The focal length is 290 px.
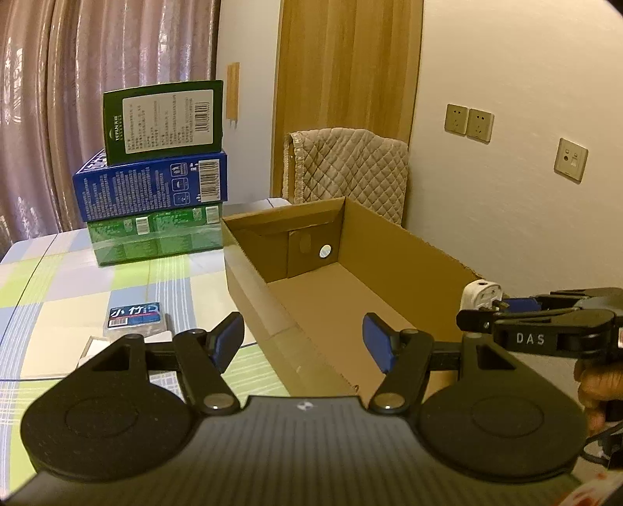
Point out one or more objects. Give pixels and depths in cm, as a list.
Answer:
- checked tablecloth (58, 280): 40.1 cm
- small packet (134, 317): 32.1 cm

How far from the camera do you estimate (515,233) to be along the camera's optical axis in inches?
25.42

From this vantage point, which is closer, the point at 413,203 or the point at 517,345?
the point at 517,345

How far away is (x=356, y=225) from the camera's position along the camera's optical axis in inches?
18.27

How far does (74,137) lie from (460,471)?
158.6cm

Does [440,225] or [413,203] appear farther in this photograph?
[413,203]

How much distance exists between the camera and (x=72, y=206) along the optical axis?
1.111m

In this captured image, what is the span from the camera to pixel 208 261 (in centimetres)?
50.9

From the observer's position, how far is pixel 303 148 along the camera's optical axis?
2.262 ft

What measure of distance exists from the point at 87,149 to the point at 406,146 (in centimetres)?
140.0

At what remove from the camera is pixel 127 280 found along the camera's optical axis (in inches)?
17.19

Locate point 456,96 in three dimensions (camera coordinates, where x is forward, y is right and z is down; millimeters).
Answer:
(707, 460, -457)

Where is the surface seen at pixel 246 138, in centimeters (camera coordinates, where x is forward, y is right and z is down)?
(90.2, -19.4, -35.9)

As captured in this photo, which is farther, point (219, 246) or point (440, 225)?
point (440, 225)

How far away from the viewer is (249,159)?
0.903 meters

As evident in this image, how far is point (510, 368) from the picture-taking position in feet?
0.214

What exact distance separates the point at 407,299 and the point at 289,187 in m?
0.468

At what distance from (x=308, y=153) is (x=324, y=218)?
306 mm
